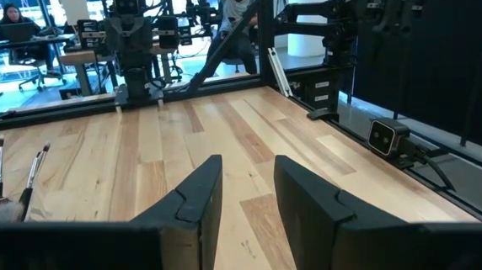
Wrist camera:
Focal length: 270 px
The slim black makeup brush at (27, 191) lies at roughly 0.275 metres from the camera.
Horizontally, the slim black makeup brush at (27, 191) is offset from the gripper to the left.
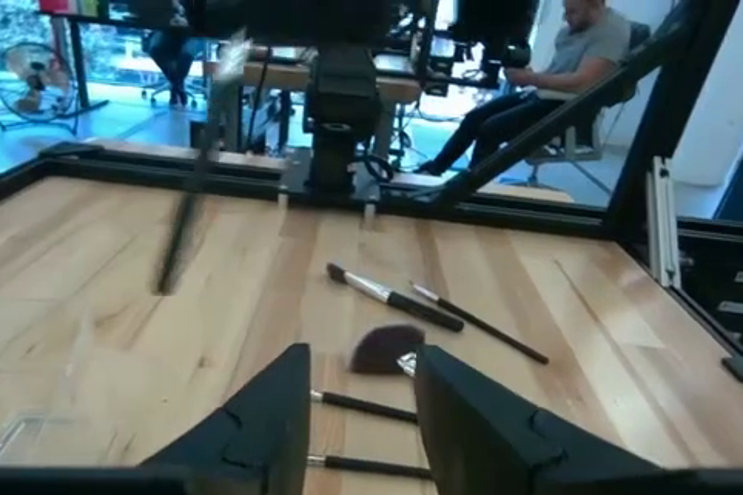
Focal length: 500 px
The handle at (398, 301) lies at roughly 0.439 metres from the camera.
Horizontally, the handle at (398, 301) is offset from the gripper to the right.
